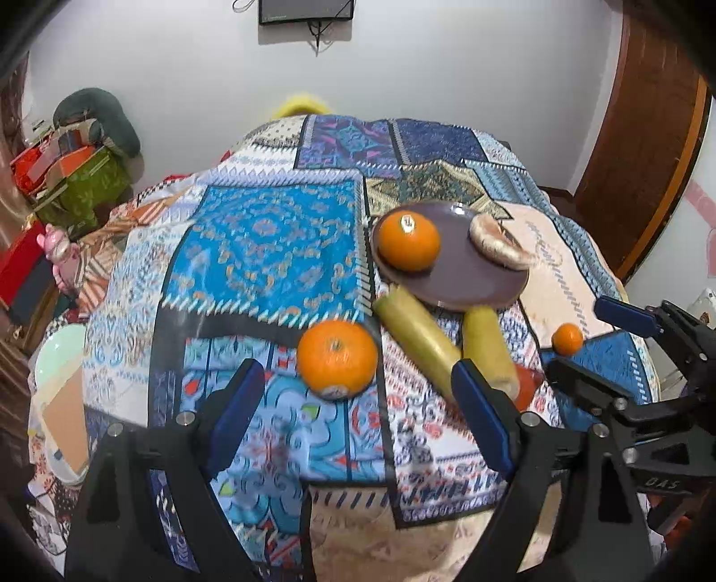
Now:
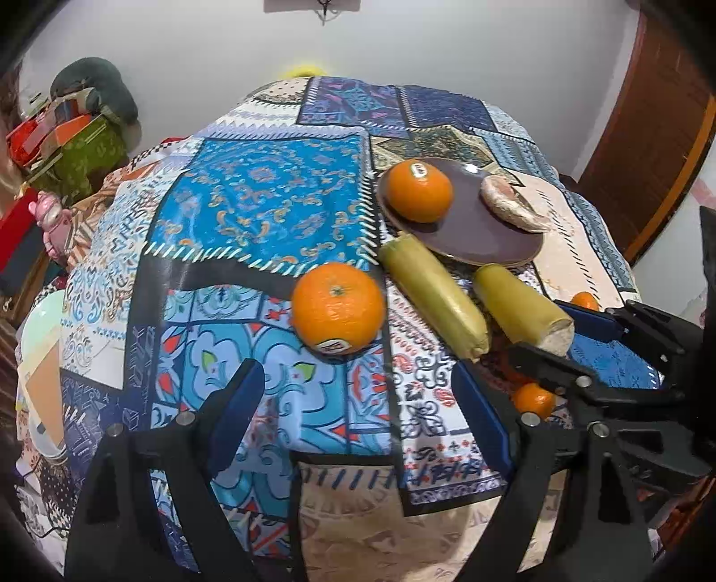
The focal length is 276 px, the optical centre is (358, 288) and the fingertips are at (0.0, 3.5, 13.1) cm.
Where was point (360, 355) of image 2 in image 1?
[358, 397]
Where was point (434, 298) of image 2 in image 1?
[421, 346]
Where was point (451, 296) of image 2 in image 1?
[436, 343]
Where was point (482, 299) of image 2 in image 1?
[464, 344]
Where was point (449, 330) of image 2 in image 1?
[435, 373]
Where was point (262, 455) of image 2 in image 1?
[276, 481]
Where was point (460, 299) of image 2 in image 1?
[445, 346]
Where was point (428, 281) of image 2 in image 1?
[415, 331]
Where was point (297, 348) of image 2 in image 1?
[304, 393]
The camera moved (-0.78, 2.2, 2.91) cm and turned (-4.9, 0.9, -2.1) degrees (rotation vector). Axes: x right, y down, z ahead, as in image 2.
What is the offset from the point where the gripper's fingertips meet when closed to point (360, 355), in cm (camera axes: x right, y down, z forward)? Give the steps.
Match in image 1: (358, 397)
Lens distortion: too large to triangulate
Depth ≈ 18.7 cm
Right of the camera = (x - centre x) × depth / focal length = (360 - 358) × 18.7 / 276 = 0.1 cm
Down from the camera = (y - centre y) × depth / focal length = (355 - 288) × 18.7 / 276 = 4.5 cm
From the fingertips = (right, down, depth) - fingertips = (0.1, 4.5, 18.7) - (0.0, 3.5, 13.1) = (0.1, 1.0, 5.6) cm
If I closed now, would that point be between the fingertips? no
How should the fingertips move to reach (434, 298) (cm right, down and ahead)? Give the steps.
Match in image 1: (421, 346)
Lens distortion: small
Corrected for the turn = (421, 346) rotated by (4.9, -0.9, 2.1) degrees = (414, 324)
Shift in y = 324 - 298 = 26 px
Pixels from centre = 324 - 288 = 36 px
Depth = (focal length × move down - pixels from centre × move ahead) / shift = (276 × 2.2 - 36 × 2.91) / 26 = (607.2 - 104.76) / 26 = 502.44 / 26 = 19.3 cm
Right of the camera = (x - centre x) × depth / focal length = (434 - 358) × 19.3 / 276 = 5.3 cm
Down from the camera = (y - centre y) × depth / focal length = (298 - 288) × 19.3 / 276 = 0.7 cm
From the fingertips = (right, down, depth) - fingertips = (5.3, 0.7, 19.3) - (0.0, 3.5, 13.1) = (5.3, -2.8, 6.2) cm
If I closed now, would that point be between the fingertips? no
